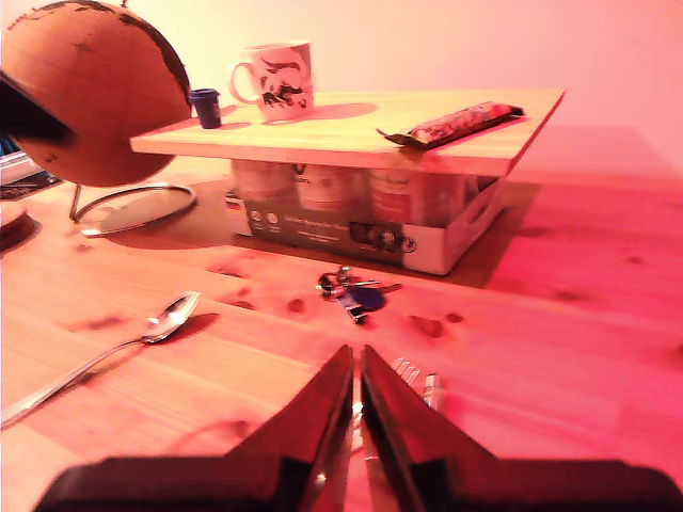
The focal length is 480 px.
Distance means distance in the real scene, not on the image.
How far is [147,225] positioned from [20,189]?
0.42 meters

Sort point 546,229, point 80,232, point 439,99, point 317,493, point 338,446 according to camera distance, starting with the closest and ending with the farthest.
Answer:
point 317,493
point 338,446
point 546,229
point 439,99
point 80,232

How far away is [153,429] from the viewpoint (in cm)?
35.7

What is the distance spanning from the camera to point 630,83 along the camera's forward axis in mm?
675

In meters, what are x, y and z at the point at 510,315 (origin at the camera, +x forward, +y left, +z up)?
(0.440, -0.147, -0.054)

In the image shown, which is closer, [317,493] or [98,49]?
[317,493]

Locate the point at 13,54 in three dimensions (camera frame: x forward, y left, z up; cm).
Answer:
(58.5, 40.4, 24.4)

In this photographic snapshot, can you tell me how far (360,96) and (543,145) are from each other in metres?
0.30

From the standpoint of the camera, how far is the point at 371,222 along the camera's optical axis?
0.53 m

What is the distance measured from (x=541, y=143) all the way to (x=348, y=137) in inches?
15.96

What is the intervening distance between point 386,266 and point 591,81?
1.410 ft

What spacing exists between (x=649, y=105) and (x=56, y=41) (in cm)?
77.4

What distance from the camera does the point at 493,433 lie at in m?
0.33

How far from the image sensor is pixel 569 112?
2.387ft

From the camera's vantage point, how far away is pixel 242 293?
1.709 feet

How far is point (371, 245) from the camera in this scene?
0.54 meters

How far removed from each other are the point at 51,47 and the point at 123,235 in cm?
25.2

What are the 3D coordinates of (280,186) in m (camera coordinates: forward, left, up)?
(0.592, 0.083, 0.086)

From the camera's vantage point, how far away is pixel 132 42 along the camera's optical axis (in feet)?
2.07

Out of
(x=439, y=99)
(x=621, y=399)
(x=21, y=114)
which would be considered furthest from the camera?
(x=439, y=99)

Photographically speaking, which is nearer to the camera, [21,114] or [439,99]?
[21,114]

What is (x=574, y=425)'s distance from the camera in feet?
1.07

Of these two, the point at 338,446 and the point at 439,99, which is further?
the point at 439,99
